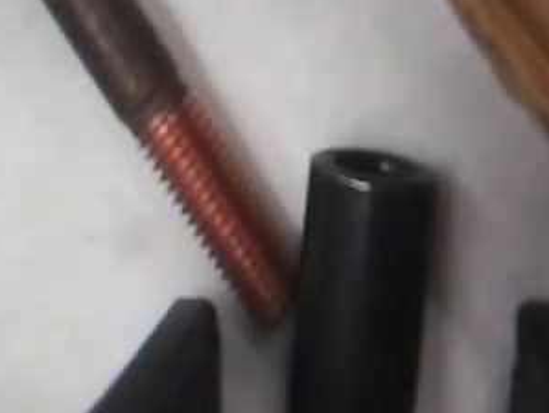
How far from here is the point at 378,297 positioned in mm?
109

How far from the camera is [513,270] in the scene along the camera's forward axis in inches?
4.72

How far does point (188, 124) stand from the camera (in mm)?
120

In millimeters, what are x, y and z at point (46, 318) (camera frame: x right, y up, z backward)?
(-32, -15, -138)

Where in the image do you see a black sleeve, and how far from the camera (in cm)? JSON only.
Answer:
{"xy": [358, 327], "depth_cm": 10.9}

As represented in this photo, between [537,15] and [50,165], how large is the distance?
0.070 metres

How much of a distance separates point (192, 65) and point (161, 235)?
0.024m

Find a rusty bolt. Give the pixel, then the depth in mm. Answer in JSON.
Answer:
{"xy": [81, 4], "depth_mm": 116}

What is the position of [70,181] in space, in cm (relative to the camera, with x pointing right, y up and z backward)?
(-2.8, 0.4, -13.2)

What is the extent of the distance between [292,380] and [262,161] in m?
0.029

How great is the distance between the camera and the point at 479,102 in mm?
116

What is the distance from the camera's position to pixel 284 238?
0.419ft

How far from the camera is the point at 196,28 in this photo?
0.401 feet

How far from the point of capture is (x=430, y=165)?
119 millimetres

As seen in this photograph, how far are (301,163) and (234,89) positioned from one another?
0.044 ft

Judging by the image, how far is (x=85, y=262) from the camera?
0.134 metres

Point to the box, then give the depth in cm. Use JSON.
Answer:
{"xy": [522, 4], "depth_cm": 11.1}
